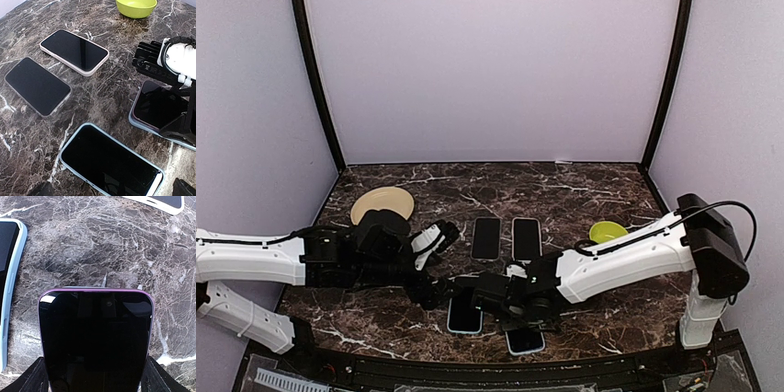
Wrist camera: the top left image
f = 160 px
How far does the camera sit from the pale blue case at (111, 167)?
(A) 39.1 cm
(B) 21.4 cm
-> (B)
